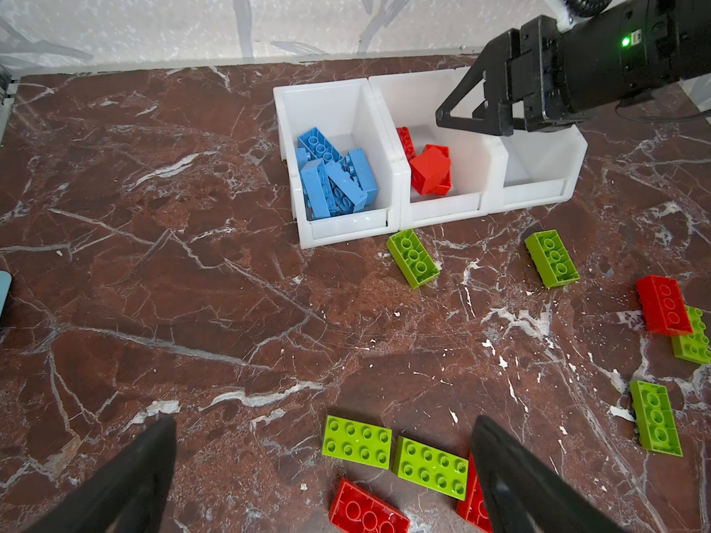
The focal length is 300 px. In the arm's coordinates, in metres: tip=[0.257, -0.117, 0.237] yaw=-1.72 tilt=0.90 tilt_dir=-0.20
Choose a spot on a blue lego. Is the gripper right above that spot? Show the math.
Blue lego: pixel (349, 195)
Going straight down, the gripper lands at: (305, 421)
Error right in the picture ≈ 0.046 m
Error up in the picture ≈ 0.223 m
Picture right, in the arm's axes = (cos(yaw), sin(yaw)) = (cos(-1.72), sin(-1.72)) = (-0.149, -0.989)
Picture up, in the arm's axes = (-sin(yaw), cos(yaw)) = (0.989, -0.149)
Move = error right × picture right + error up × picture up = 0.046 × (-0.149, -0.989) + 0.223 × (0.989, -0.149) = (0.214, -0.079) m
Target = tip + move = (0.257, -0.117) + (0.214, -0.079) = (0.471, -0.196) m
Distance to move = √(0.214² + (-0.079)²) = 0.228 m
Lined up (within 0.02 m)? 0.228 ≥ 0.02, so no
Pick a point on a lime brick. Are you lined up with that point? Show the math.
Lime brick: pixel (353, 441)
Going straight down, the gripper lands at: (305, 421)
Error right in the picture ≈ 0.045 m
Error up in the picture ≈ -0.016 m
Picture right, in the arm's axes = (cos(yaw), sin(yaw)) = (cos(-1.72), sin(-1.72)) = (-0.149, -0.989)
Picture up, in the arm's axes = (-sin(yaw), cos(yaw)) = (0.989, -0.149)
Move = error right × picture right + error up × picture up = 0.045 × (-0.149, -0.989) + (-0.016) × (0.989, -0.149) = (-0.023, -0.042) m
Target = tip + move = (0.257, -0.117) + (-0.023, -0.042) = (0.234, -0.159) m
Distance to move = √((-0.023)² + (-0.042)²) = 0.048 m
Lined up (within 0.02 m)? 0.048 ≥ 0.02, so no
